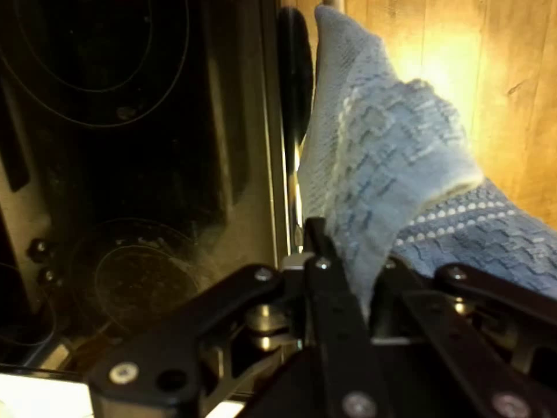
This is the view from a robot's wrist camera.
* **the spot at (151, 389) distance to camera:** 8 centimetres
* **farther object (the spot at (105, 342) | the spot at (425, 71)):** the spot at (425, 71)
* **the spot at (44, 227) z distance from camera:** 55 centimetres
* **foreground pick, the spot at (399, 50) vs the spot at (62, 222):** the spot at (62, 222)
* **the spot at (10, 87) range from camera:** 48 centimetres
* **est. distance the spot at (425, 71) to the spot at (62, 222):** 110 centimetres
